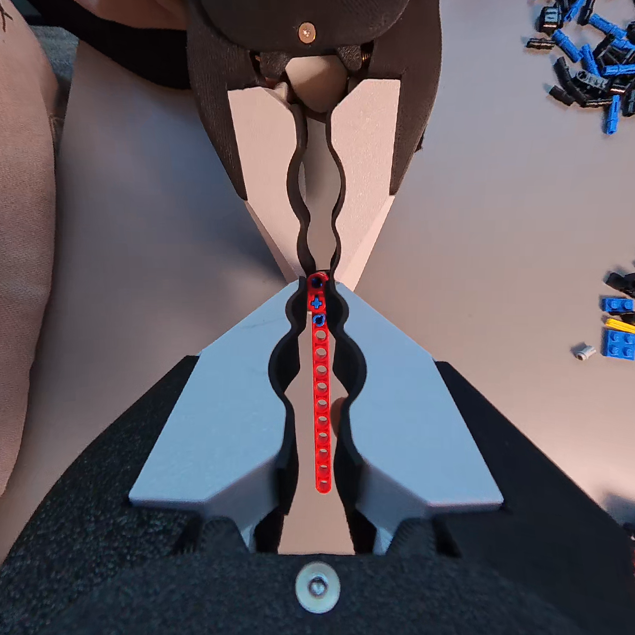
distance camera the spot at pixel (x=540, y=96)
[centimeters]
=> 24.3
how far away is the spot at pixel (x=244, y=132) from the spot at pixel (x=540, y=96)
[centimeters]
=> 20.8
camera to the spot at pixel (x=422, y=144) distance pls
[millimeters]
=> 243
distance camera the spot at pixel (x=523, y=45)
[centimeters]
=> 24.7
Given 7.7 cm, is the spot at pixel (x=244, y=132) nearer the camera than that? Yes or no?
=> no
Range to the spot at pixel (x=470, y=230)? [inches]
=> 9.3
